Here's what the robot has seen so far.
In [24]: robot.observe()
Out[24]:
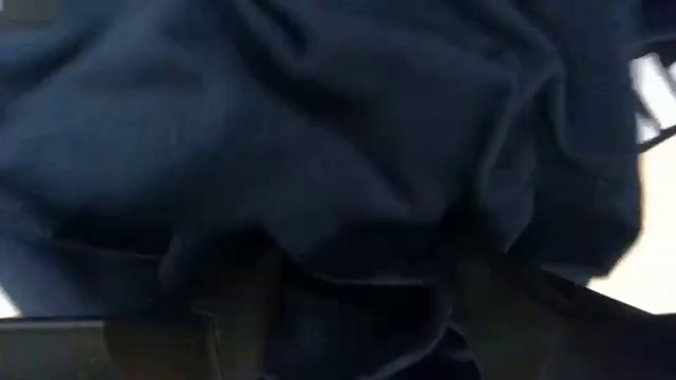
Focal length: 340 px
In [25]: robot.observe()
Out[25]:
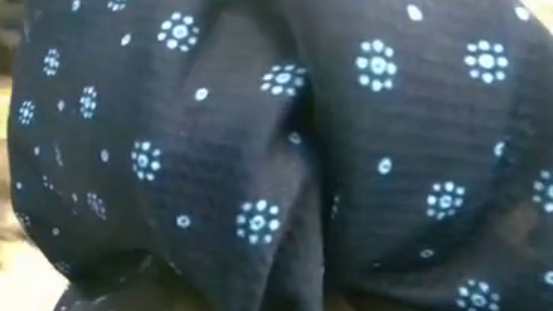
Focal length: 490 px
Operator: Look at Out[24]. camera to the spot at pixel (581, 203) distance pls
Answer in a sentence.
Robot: The estimated depth of the spot at pixel (581, 203) from the camera is 4.4 inches.
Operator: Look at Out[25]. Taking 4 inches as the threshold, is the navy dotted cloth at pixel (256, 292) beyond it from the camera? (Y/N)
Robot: N.
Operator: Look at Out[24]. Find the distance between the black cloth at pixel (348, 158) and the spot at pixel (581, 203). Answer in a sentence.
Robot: The actual distance between the black cloth at pixel (348, 158) and the spot at pixel (581, 203) is close to 3.2 inches.
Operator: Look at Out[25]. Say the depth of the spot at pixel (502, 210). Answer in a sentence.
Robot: In camera coordinates, the spot at pixel (502, 210) has a depth of 3.4 inches.
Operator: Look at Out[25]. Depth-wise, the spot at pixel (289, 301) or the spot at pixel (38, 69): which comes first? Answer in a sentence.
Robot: Out of the spot at pixel (289, 301) and the spot at pixel (38, 69), closest to the camera is the spot at pixel (289, 301).
